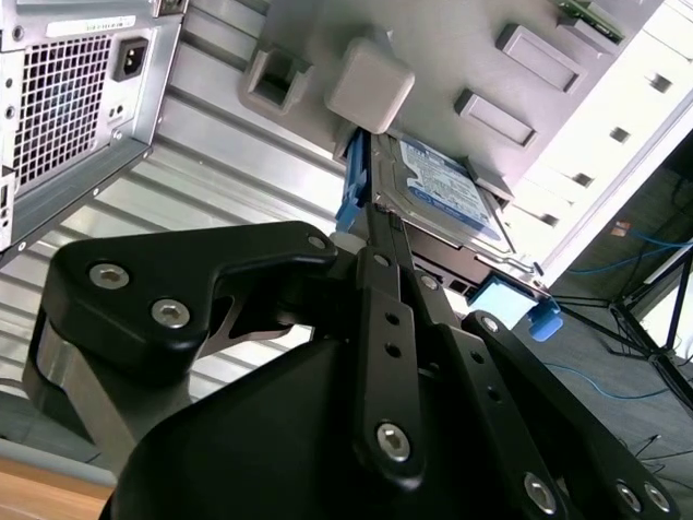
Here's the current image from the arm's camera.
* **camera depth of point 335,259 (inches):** 4.7
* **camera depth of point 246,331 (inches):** 4.1
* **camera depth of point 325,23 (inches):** 11.0
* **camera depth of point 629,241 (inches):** 50.4
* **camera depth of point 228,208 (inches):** 14.2
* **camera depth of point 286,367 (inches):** 3.1
